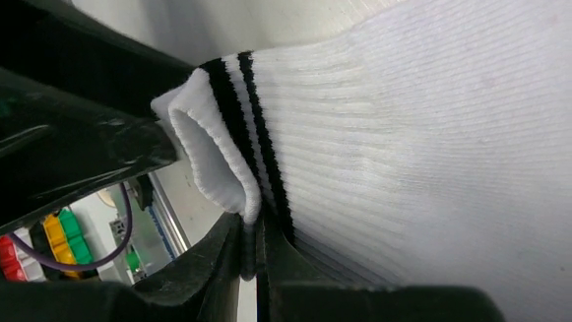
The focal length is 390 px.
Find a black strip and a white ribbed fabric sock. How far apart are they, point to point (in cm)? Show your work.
Black strip: pixel (224, 94), depth ≈ 12.7 cm
White ribbed fabric sock: pixel (405, 142), depth ≈ 7.9 cm
Offset in the image plane ≈ 4.6 cm
Depth offset = 12.7 − 7.9 = 4.8 cm
Straight-line distance = √(offset in the image plane² + depth offset²) = √(4.6² + 4.8²) = 6.6 cm
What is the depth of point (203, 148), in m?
0.122
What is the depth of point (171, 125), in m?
0.121
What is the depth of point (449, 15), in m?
0.062
